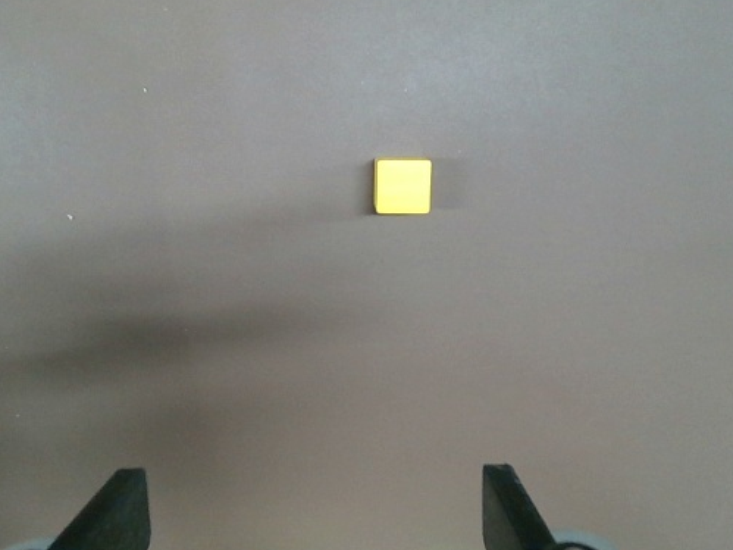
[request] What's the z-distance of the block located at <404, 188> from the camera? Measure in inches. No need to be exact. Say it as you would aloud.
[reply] twenty-one inches
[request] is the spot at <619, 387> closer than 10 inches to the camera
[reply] no
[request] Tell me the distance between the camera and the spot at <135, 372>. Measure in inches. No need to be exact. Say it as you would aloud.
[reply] twenty-four inches
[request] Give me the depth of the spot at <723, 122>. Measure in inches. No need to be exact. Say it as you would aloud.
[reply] twenty-two inches
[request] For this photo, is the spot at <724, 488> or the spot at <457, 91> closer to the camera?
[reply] the spot at <457, 91>
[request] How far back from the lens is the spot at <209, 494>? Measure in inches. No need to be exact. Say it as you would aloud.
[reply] twenty-six inches
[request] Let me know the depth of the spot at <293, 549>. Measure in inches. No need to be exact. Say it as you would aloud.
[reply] twenty-seven inches
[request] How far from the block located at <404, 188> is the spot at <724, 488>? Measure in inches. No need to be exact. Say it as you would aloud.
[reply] twenty-one inches
